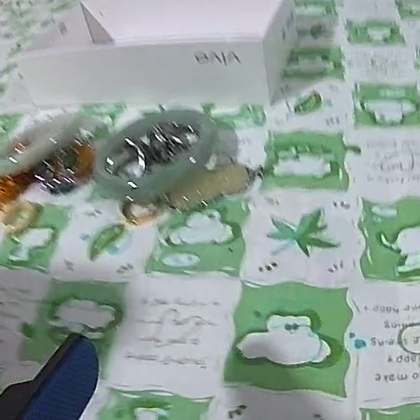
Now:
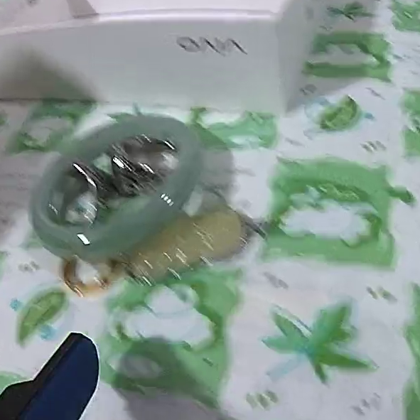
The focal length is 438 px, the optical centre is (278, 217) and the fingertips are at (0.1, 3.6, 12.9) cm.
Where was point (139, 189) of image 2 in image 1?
[173, 156]
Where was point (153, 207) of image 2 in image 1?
[184, 165]
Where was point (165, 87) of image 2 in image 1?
[182, 90]
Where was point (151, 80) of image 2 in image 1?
[170, 85]
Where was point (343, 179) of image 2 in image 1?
[313, 141]
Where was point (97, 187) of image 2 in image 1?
[143, 155]
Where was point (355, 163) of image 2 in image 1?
[320, 132]
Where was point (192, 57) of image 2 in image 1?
[203, 67]
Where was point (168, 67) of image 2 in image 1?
[185, 75]
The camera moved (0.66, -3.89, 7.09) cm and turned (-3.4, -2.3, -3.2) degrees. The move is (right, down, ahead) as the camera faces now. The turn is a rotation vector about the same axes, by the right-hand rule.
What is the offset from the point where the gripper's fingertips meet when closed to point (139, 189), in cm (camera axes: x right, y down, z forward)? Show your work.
Match in image 1: (173, 156)
Lens distortion: small
With the camera's turn undone = (173, 156) rotated by (3.4, 2.3, 3.2) degrees = (195, 125)
Parallax in y = 125 - 189 = -64 px
Pixels from centre = 125 - 217 = -92 px
Depth = (focal length * move down - pixels from centre * move ahead) / parallax = (438 * (-3.89) - (-92) * 7.09) / (-64) = (-1703.82 - (-652.28)) / (-64) = -1051.54 / (-64) = 16.4 cm
Right of the camera: about -5.4 cm
Down from the camera: about -1.1 cm
Offset = (right, down, depth) - fingertips = (-5.4, -1.1, 16.4) - (0.1, 3.6, 12.9) = (-5.5, -4.7, 3.5) cm
Between the fingers? no
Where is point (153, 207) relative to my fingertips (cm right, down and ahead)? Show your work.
Match in image 1: (184, 165)
Lens distortion: small
With the camera's turn undone = (184, 165) rotated by (3.4, 2.3, 3.2) degrees = (205, 134)
Parallax in y = 134 - 207 = -73 px
Pixels from centre = 134 - 217 = -83 px
Depth = (focal length * move down - pixels from centre * move ahead) / parallax = (438 * (-3.89) - (-83) * 7.09) / (-73) = (-1703.82 - (-588.47)) / (-73) = -1115.35 / (-73) = 15.3 cm
Right of the camera: about -4.5 cm
Down from the camera: about -0.4 cm
Offset = (right, down, depth) - fingertips = (-4.5, -0.4, 15.3) - (0.1, 3.6, 12.9) = (-4.6, -4.0, 2.4) cm
Between the fingers? no
